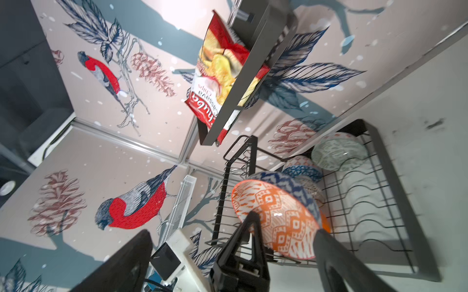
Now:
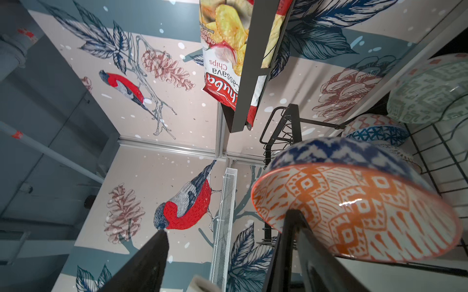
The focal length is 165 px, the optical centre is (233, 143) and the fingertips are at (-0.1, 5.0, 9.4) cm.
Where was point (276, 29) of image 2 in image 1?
[253, 85]
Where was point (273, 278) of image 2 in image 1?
[221, 256]
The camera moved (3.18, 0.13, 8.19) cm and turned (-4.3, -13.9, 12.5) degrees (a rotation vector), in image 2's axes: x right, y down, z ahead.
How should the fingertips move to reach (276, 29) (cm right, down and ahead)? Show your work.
Match in image 1: (253, 85)
Lens distortion: small
With the camera's turn undone = (253, 85) rotated by (4.3, 13.9, -12.5) degrees = (281, 59)
Disparity in y = 59 − 29 = 30 px
Pixels from centre = 59 − 143 = -84 px
Depth = (focal length × move down − pixels from centre × move ahead) / disparity = (165 × 0.13 − (-84) × 8.19) / 30 = (21.45 − (-687.96)) / 30 = 709.41 / 30 = 23.6 cm
Right of the camera ≈ 6.3 cm
Down from the camera ≈ -15.4 cm
From the fingertips = (right, down, depth) − fingertips = (6.3, -15.4, 23.6) − (-0.1, 5.0, 9.4) = (6.4, -20.4, 14.2) cm
Would the fingertips close on that exact spot? no
